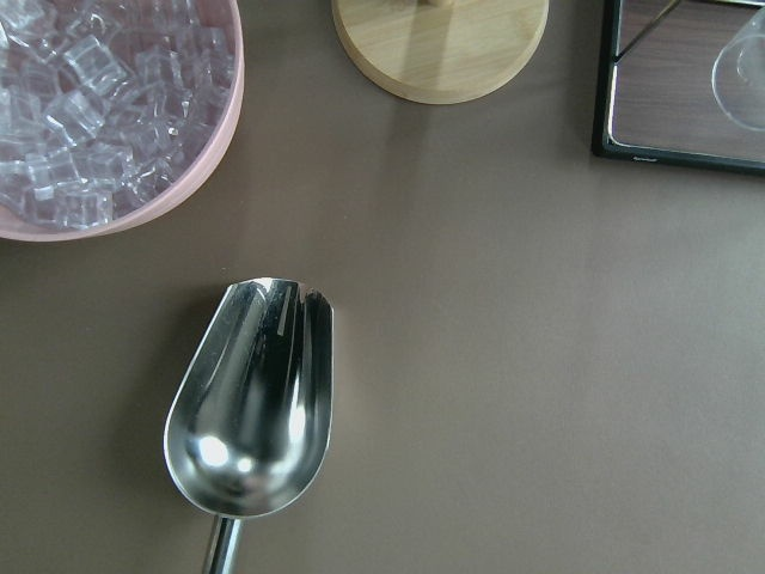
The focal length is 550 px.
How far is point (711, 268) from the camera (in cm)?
38.2
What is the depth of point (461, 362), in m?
0.38
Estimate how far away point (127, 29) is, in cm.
34.2
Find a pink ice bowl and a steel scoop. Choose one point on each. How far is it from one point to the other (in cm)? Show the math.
Pink ice bowl: pixel (120, 108), depth ~ 33.0 cm
Steel scoop: pixel (251, 401), depth ~ 35.0 cm
Offset in the image plane ~ 19.4 cm
Depth offset = 35.0 - 33.0 = 2.0 cm
Distance = sqrt(offset in the image plane**2 + depth offset**2) = sqrt(19.4**2 + 2.0**2) = 19.5 cm
